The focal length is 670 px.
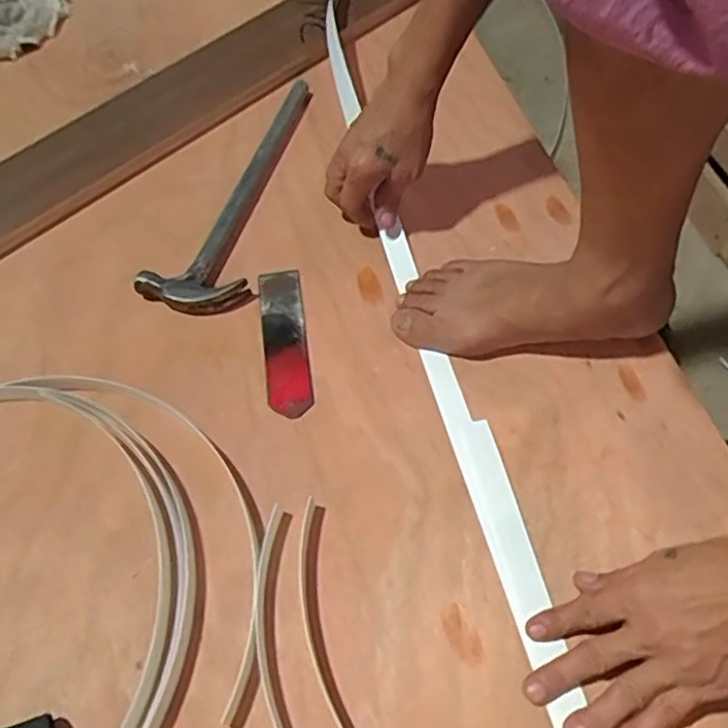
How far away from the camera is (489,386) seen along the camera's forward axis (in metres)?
0.551

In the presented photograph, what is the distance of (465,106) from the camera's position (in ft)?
2.289

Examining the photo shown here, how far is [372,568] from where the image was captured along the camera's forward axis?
1.617 feet

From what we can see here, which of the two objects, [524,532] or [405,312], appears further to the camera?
[405,312]

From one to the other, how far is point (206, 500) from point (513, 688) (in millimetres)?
255

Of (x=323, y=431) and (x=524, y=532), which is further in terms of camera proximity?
(x=323, y=431)

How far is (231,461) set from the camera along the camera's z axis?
1.739ft

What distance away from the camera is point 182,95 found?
709 mm

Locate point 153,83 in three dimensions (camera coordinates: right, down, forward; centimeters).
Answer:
(-22.3, -29.8, 70.7)

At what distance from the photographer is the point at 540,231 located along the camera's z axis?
0.626 m

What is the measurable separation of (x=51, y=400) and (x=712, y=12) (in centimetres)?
53.7

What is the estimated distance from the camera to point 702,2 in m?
0.236

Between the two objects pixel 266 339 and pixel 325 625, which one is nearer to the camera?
pixel 325 625

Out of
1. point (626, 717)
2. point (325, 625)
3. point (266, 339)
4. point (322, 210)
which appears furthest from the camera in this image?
point (322, 210)

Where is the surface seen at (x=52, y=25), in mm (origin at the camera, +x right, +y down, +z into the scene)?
(-362, -393, 773)

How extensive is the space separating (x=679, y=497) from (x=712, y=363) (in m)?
0.589

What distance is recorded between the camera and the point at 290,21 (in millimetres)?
728

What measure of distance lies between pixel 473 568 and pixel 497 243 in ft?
0.972

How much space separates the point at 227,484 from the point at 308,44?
1.663 ft

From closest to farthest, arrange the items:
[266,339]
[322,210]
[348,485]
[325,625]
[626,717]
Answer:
1. [626,717]
2. [325,625]
3. [348,485]
4. [266,339]
5. [322,210]

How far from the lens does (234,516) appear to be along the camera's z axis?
509 mm

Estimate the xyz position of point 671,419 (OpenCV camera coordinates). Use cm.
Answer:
(24.1, 4.3, 52.3)

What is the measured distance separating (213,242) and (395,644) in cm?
38.7
